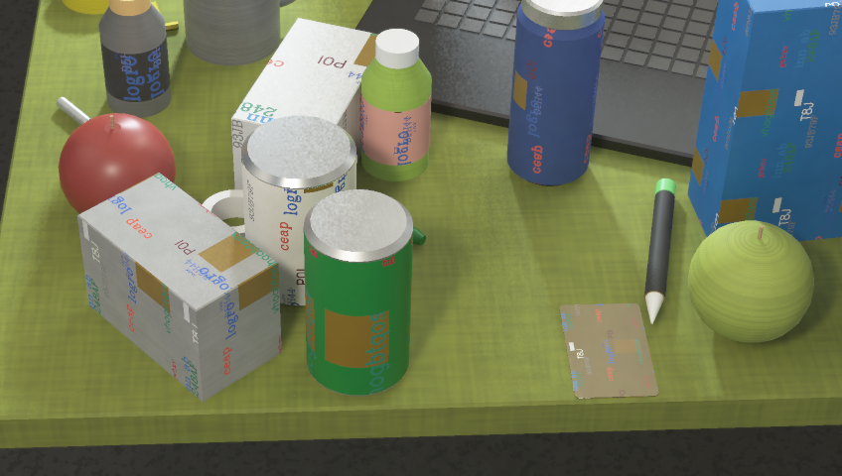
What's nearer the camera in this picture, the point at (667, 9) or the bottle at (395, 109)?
the bottle at (395, 109)

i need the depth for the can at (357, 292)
roughly 1.07 m

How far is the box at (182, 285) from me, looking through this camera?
roughly 1.09 m

